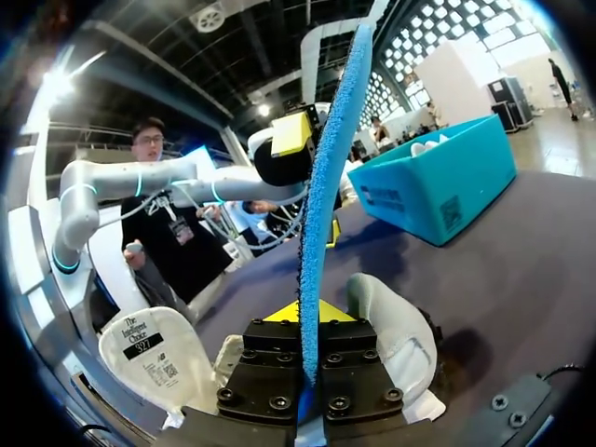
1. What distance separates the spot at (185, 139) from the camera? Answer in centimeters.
About 502.8 centimeters
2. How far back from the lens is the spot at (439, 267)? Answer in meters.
About 0.220 meters
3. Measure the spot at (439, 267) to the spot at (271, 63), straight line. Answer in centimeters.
About 632.4 centimeters
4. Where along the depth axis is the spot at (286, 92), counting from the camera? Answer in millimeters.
About 5597 millimeters
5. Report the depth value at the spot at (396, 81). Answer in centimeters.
About 498.0 centimeters
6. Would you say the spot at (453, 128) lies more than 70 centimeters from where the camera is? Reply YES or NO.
NO
